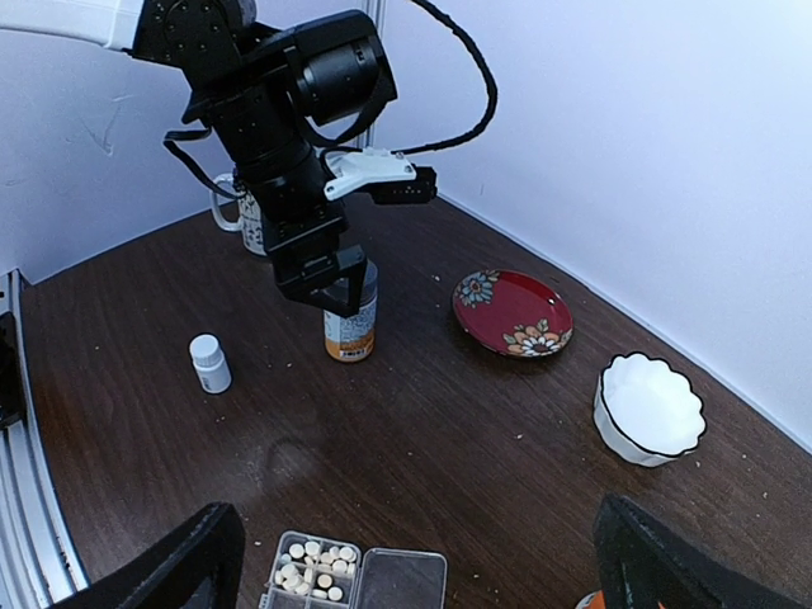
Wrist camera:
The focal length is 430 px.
**Which direction, left or right, is a sideways-moving arm going if it passes over the small white bottle @ (209,362) before the pill bottle @ (348,335)?**
Right.

**Which of the small white bottle @ (209,362) or the pill bottle @ (348,335) would a right-to-left scan of the image pass over second?**
The small white bottle.

